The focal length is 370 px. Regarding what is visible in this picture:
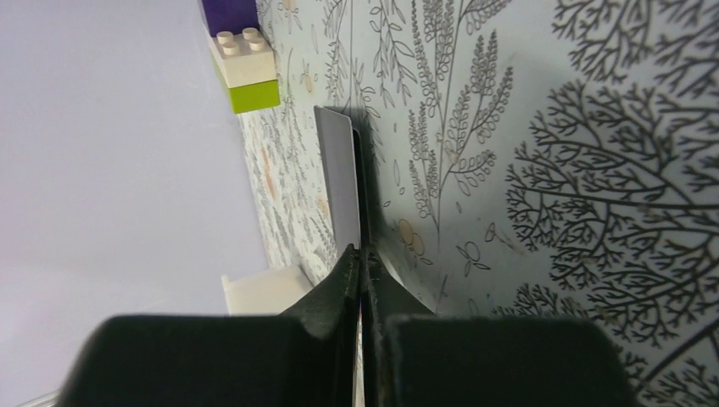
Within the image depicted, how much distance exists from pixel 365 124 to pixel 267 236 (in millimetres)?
544

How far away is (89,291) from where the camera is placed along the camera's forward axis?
0.669 meters

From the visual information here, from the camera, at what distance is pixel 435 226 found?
11.1 centimetres

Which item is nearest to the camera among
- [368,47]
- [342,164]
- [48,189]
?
[368,47]

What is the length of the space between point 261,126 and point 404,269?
0.264 metres

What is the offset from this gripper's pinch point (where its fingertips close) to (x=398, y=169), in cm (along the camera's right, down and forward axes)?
(1.3, -3.1, -2.6)

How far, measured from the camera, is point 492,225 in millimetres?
88

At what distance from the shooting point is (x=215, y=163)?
0.597 metres

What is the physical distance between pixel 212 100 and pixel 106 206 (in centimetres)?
24.0

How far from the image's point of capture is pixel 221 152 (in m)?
0.588

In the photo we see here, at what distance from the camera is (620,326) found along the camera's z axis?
64 mm

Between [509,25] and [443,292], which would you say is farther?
[443,292]

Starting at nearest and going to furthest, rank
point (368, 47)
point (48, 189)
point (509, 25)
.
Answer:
point (509, 25) < point (368, 47) < point (48, 189)

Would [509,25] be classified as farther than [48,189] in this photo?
No

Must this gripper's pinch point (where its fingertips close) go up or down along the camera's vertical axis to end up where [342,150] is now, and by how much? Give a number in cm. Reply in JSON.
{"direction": "up", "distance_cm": 4.1}

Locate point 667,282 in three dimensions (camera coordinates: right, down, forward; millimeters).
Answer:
(46, 11, 54)

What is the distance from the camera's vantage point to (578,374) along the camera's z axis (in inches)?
1.18

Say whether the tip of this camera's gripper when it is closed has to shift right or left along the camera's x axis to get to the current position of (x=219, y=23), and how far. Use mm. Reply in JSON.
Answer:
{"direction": "left", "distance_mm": 89}

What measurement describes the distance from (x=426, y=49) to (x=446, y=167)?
30 millimetres

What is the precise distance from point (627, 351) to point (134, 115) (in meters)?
0.568

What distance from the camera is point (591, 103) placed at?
57mm

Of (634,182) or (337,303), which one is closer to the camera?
(634,182)

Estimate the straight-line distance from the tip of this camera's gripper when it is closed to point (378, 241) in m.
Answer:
0.013

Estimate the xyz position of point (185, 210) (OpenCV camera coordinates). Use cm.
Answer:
(-31.1, 0.5, 64.0)

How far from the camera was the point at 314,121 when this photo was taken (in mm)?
194

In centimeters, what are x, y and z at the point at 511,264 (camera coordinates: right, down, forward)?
(3.5, 1.3, 8.5)

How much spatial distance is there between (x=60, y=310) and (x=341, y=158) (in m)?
0.784
